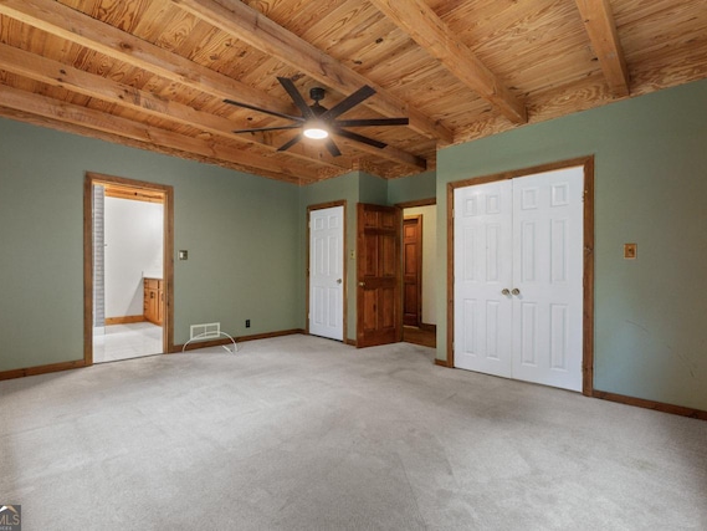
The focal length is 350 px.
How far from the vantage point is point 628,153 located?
10.2 feet

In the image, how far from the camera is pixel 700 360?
110 inches

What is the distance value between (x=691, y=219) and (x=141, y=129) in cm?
546

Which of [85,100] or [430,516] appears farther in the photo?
[85,100]

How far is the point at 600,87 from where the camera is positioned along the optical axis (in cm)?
319

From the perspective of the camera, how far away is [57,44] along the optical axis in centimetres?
256

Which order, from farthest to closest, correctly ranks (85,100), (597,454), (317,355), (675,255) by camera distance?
(317,355), (85,100), (675,255), (597,454)

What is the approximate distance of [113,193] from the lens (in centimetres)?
684

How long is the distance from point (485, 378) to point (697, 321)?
1770 mm

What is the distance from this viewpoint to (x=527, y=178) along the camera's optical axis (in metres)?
3.62

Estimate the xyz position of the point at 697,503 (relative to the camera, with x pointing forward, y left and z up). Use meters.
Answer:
(1.79, -1.71, -1.18)

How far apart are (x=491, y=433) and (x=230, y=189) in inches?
184

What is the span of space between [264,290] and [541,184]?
13.7 feet

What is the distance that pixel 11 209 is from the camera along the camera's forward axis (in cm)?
346

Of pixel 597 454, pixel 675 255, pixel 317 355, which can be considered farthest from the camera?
pixel 317 355

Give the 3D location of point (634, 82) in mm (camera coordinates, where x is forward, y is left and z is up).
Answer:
(3057, -2394, 1563)

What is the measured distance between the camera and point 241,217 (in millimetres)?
5429

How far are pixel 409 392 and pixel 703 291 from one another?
96.9 inches

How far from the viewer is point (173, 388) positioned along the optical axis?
3.25 m

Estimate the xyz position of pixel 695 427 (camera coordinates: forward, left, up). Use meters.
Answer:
(2.64, -2.50, -1.18)

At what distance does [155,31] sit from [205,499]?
303cm

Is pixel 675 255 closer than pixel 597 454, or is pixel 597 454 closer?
pixel 597 454

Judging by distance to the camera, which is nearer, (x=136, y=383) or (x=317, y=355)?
(x=136, y=383)
